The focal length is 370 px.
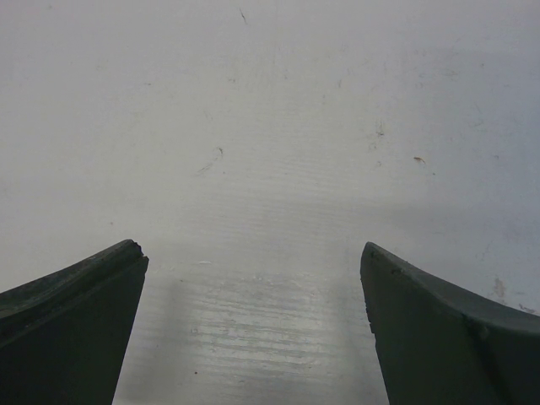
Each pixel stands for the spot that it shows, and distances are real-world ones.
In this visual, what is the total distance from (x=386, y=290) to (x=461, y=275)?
0.09m

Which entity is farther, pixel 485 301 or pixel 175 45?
pixel 175 45

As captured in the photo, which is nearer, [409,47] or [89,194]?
[89,194]

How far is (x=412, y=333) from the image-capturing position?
0.332 feet

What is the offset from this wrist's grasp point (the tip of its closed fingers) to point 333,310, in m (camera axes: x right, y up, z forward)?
(0.040, -0.033, 0.028)

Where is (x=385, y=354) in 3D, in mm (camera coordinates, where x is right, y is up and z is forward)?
(38, -51, 121)

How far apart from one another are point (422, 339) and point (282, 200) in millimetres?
118

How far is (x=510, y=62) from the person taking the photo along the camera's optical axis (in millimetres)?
246

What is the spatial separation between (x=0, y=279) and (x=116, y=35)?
181mm

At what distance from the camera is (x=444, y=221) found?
19.6cm

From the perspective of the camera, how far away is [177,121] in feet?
0.75

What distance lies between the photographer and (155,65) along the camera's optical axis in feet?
0.81

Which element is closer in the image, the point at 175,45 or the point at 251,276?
the point at 251,276

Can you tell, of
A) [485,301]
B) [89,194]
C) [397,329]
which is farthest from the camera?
[89,194]

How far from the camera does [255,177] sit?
209mm

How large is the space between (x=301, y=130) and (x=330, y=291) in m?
0.10

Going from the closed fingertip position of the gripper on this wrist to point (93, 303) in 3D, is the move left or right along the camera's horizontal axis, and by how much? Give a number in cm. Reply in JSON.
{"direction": "left", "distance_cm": 4.0}

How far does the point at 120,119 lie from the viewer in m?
0.23

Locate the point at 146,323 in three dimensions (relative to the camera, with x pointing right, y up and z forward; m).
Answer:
(-0.060, -0.059, 0.174)

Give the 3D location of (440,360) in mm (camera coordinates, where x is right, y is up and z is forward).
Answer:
(40, -38, 86)

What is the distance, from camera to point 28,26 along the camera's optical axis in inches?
10.51

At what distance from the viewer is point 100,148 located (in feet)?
0.72

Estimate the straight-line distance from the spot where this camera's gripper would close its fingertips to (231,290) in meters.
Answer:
0.04

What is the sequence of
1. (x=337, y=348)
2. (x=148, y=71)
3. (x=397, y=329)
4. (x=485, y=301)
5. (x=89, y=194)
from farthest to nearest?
(x=148, y=71)
(x=89, y=194)
(x=337, y=348)
(x=397, y=329)
(x=485, y=301)

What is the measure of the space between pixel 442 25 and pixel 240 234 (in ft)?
0.69

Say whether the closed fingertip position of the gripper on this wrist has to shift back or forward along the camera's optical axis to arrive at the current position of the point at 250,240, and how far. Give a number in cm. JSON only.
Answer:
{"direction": "forward", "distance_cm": 4.4}

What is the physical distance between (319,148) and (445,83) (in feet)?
0.32
